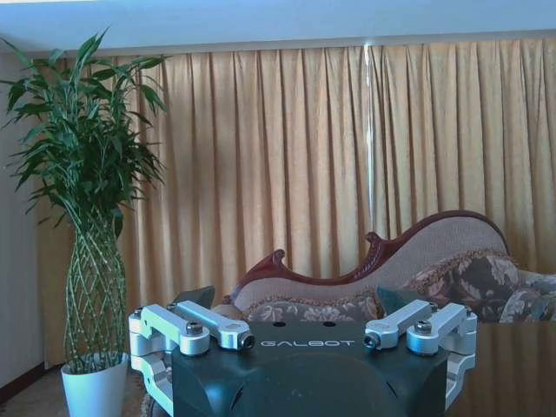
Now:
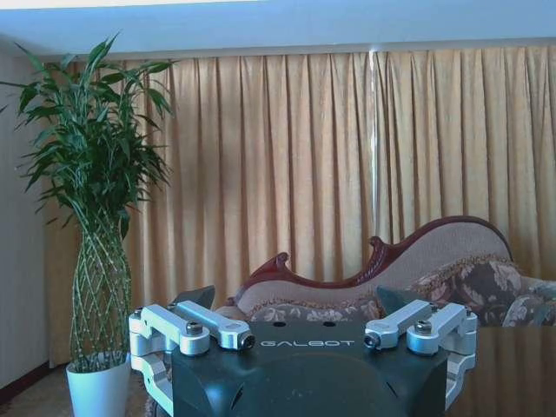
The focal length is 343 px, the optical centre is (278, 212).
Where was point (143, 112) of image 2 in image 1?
[136, 109]
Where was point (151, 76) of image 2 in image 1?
[143, 71]
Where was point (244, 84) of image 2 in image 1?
[238, 80]
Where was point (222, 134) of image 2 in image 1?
[217, 130]
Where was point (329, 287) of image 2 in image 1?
[326, 284]
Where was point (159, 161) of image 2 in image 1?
[152, 158]
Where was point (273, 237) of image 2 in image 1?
[269, 234]
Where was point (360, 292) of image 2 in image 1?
[357, 288]
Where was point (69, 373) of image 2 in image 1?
[64, 375]
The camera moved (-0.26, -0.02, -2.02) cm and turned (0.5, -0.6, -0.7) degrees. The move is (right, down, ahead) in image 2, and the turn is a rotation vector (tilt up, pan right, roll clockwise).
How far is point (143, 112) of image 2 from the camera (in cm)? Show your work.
Same point in image 1: (136, 109)
Lens distortion: small
Without the rotation = (136, 109) rotated by (-0.5, 0.6, 0.7) degrees = (142, 111)
Parallax in x = 142 - 143 = -1 px, too small to triangulate
Depth by eye ~ 255.5 cm
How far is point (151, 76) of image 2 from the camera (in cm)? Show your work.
Same point in image 1: (143, 71)
Lens distortion: small
Without the rotation = (143, 71) rotated by (-0.5, 0.6, 0.7) degrees = (149, 73)
Parallax in y = 73 - 76 = -3 px, too small to triangulate
Depth by eye ~ 255.9 cm
